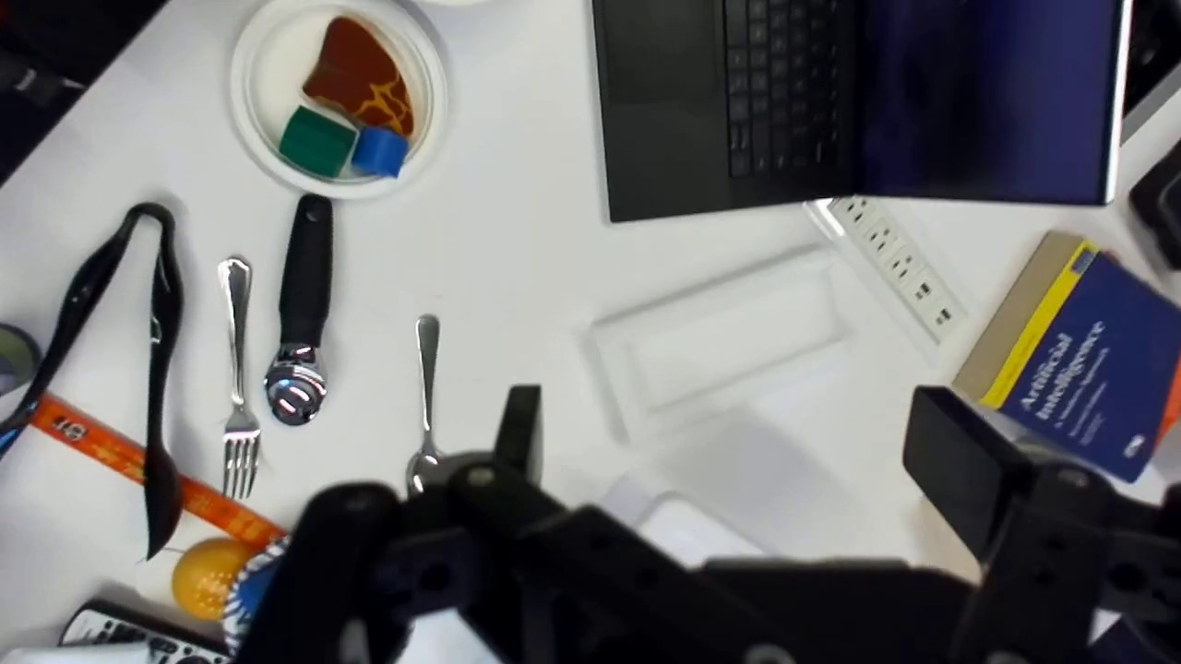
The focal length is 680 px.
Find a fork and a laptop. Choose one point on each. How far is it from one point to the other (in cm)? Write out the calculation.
Fork: pixel (244, 436), depth ~ 55.2 cm
Laptop: pixel (781, 100), depth ~ 59.2 cm
Difference across the image ~ 53.4 cm
Depth difference = 59.2 - 55.2 = 4.0 cm
Straight-line distance = sqrt(difference across the image**2 + depth difference**2) = sqrt(53.4**2 + 4.0**2) = 53.5 cm
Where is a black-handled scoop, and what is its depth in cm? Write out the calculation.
Pixel: (297, 385)
Edge pixels: (293, 425), (304, 196)
Size in pixels = sqrt((304 - 293)**2 + (425 - 196)**2) = 229 px
Actual size ~ 18.3 cm
Depth = focal length * actual size / size in pixels = 680 * 18.3 / 229 = 54.3 cm
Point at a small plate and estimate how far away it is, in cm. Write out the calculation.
Pixel: (277, 52)
Edge pixels: (231, 99), (447, 99)
Size in pixels = 447 - 231 = 216 px
Actual size ~ 15.3 cm
Depth = focal length * actual size / size in pixels = 680 * 15.3 / 216 = 48.2 cm
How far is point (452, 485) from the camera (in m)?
0.11
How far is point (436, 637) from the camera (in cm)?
62.2
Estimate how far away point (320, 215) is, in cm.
51.7
